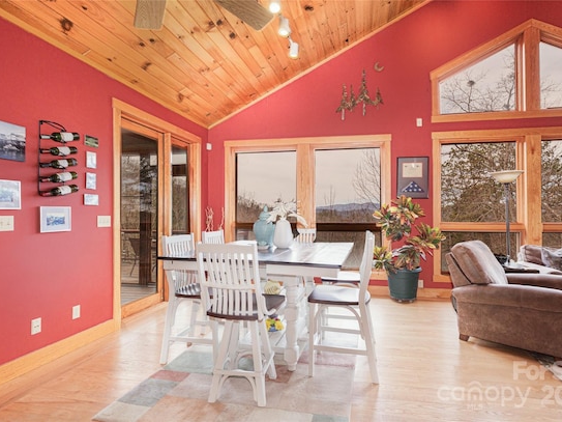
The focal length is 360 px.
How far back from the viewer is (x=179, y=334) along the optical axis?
11.1 feet

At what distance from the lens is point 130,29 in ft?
10.3

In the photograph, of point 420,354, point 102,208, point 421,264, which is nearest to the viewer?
point 420,354

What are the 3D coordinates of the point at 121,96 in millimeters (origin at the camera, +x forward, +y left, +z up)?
(3754, 1654, 1184)

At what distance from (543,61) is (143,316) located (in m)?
6.02

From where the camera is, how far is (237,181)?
5.77 meters

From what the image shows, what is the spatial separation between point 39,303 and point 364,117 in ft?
14.3

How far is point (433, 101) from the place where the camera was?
490 centimetres

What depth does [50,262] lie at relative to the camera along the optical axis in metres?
2.93

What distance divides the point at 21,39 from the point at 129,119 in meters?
1.38

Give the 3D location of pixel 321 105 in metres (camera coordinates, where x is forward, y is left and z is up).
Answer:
(5.25, -0.60, 1.56)

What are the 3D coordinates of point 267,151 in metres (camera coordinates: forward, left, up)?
(5.61, 0.21, 0.93)

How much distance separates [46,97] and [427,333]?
394 cm

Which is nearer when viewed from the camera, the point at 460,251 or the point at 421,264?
the point at 460,251

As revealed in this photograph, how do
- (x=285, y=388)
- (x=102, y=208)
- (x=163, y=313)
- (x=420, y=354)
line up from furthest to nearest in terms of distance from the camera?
(x=163, y=313) > (x=102, y=208) > (x=420, y=354) > (x=285, y=388)

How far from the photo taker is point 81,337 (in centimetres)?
320

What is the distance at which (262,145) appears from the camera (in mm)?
5484

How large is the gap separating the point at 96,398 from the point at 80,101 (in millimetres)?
2440

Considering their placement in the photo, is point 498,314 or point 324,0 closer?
point 498,314

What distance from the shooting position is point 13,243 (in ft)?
8.59

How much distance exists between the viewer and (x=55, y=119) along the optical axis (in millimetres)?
2971

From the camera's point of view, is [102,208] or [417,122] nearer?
[102,208]

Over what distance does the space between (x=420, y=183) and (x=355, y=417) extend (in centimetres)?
359
